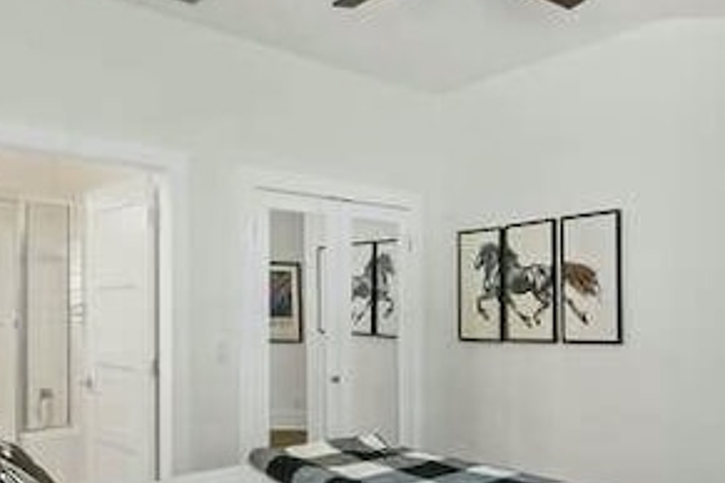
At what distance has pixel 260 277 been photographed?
3987 millimetres

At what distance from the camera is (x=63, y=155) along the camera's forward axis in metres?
3.39

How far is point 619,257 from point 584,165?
0.57m

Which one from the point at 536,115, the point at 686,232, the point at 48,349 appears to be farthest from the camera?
the point at 48,349

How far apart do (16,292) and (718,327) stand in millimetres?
4539

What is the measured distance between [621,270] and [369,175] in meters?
1.59

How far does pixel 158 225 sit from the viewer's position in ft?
12.4

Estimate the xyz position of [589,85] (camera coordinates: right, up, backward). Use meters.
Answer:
(1.24, 0.83, -4.05)

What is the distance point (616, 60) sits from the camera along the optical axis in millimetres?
3927

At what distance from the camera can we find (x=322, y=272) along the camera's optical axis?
4309mm

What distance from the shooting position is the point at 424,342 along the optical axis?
4701 millimetres

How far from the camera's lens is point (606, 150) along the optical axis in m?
3.96

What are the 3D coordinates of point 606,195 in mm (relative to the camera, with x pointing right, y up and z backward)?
(1325, 240, -3934)

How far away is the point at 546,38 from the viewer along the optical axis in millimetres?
3953

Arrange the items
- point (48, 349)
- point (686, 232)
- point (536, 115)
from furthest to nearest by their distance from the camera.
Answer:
point (48, 349) → point (536, 115) → point (686, 232)

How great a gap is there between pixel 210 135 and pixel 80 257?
2.02m

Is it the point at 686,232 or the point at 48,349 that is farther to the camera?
the point at 48,349

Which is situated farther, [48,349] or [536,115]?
[48,349]

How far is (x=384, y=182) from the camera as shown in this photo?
4.58 m

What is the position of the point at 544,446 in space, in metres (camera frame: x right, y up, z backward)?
(1.05, -1.18, -4.03)

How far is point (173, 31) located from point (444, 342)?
7.81 feet

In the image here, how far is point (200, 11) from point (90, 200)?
1370mm
